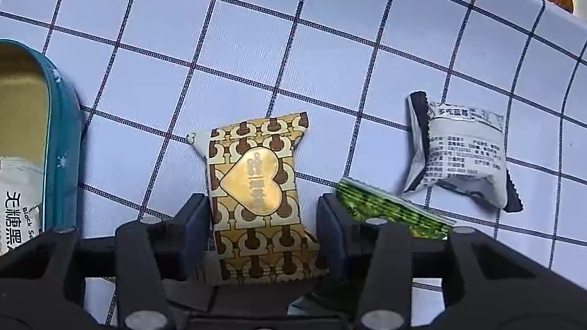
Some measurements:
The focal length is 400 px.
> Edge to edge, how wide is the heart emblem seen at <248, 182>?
2.3 cm
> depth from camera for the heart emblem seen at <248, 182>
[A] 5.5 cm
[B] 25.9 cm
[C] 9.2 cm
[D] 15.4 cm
[D]
